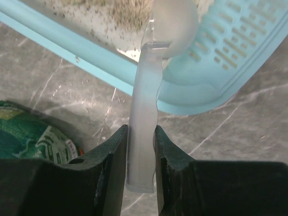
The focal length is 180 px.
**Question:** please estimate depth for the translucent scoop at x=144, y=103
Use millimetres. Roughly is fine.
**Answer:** 145mm

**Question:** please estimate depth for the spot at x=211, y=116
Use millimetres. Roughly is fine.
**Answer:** 320mm

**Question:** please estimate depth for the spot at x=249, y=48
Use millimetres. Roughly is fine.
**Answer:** 190mm

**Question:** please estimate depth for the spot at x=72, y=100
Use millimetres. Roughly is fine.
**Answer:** 334mm

